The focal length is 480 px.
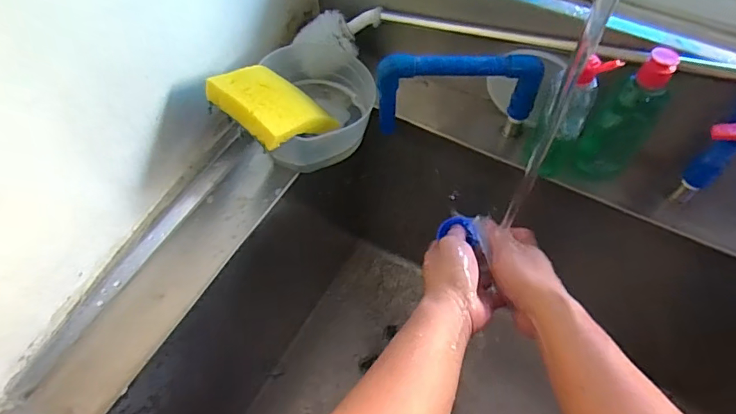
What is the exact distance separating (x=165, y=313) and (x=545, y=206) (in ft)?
2.259

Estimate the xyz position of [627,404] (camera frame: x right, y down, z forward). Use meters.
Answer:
(0.175, 0.133, 0.321)

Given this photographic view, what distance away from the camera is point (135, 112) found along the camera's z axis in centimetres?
45.9

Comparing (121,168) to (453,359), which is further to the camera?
(121,168)

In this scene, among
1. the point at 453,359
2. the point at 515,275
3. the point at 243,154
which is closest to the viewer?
the point at 453,359

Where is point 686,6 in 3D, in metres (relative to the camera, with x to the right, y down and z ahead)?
(0.350, -0.221, 0.524)

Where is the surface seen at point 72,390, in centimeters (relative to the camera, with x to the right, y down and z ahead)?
(-27.5, 17.1, 44.3)

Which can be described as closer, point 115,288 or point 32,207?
point 32,207

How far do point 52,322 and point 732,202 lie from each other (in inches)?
28.36

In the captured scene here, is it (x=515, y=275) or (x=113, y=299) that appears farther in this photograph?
(x=113, y=299)

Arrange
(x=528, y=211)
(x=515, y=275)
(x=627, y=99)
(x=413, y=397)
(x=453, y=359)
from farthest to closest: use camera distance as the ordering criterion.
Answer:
(x=528, y=211)
(x=627, y=99)
(x=515, y=275)
(x=453, y=359)
(x=413, y=397)

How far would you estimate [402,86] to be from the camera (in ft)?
2.130

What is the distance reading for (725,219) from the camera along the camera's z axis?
542 millimetres

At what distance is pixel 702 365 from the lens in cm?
75.5

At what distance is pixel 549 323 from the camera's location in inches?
15.81

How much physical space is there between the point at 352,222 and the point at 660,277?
1.755 ft

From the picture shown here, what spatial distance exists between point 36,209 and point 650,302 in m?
0.875

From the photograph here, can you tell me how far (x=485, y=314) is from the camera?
43.1 centimetres

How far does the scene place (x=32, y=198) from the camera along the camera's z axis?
1.254ft

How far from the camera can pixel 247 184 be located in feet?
1.855

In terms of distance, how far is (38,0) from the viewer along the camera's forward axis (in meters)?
0.344

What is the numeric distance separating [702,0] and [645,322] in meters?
0.534

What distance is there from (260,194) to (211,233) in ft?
0.248
